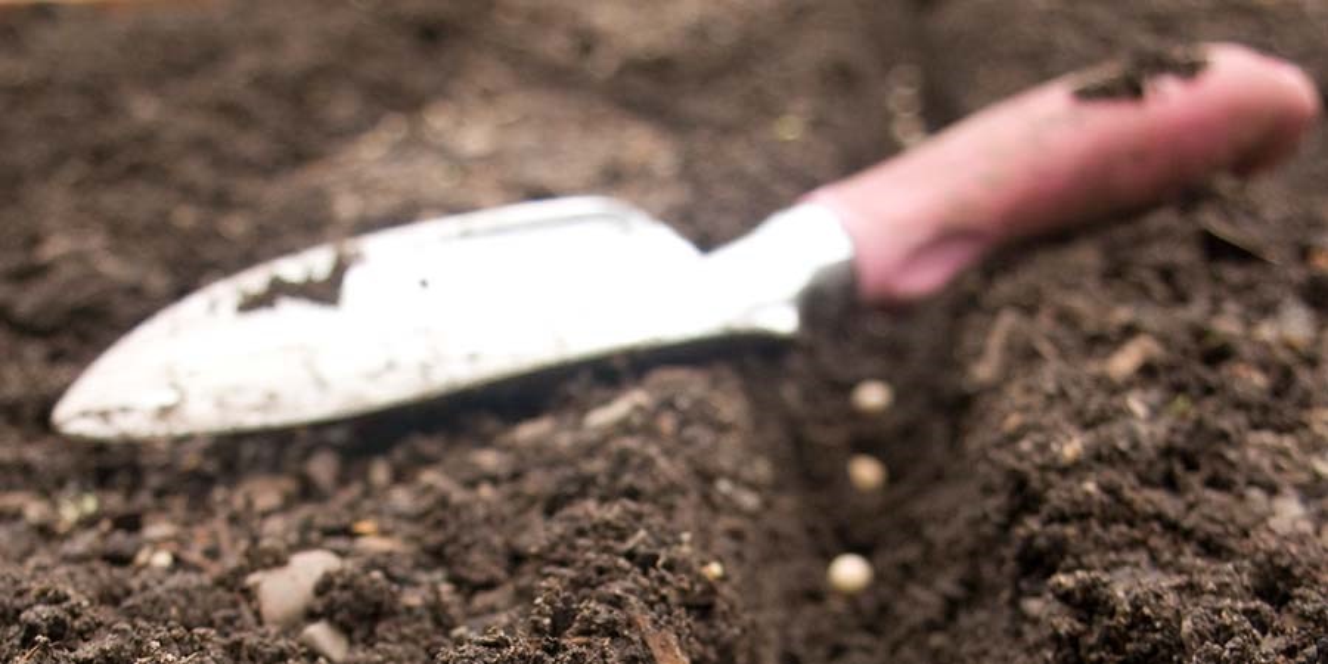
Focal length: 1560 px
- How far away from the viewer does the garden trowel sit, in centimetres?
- 31.7 centimetres
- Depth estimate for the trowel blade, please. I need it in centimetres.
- 30.3 centimetres
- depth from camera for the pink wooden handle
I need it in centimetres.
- 33.7 centimetres
